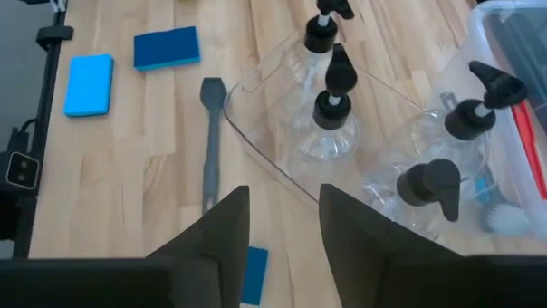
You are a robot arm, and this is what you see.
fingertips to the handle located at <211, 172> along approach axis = 273 millimeters.
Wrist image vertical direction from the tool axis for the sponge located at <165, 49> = Up.
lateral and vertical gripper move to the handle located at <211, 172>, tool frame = 76 millimeters to the left, then 121 millimeters down.
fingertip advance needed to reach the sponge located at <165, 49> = 405 millimeters.
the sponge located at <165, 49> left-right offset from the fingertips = 163 millimeters to the left.
